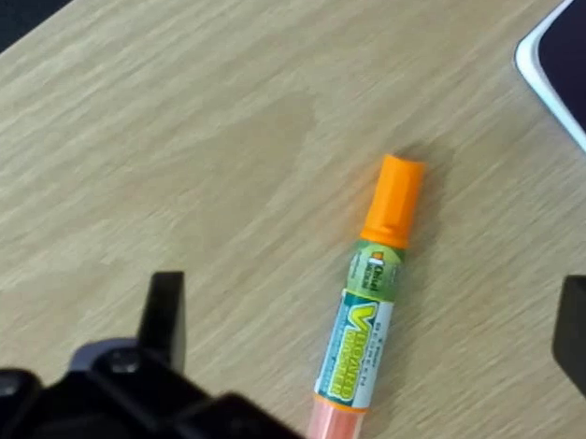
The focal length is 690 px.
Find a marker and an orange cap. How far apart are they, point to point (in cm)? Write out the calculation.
Marker: at (345, 382), depth ≈ 27.9 cm
Orange cap: at (394, 198), depth ≈ 27.9 cm
Gap in the image plane ≈ 7.8 cm
Depth gap = 27.9 − 27.9 = 0.0 cm
Total distance = √(gap in the image plane² + depth gap²) = √(7.8² + 0.0²) = 7.8 cm
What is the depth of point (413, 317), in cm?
29.4
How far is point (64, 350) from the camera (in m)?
0.284
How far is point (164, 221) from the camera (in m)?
0.282
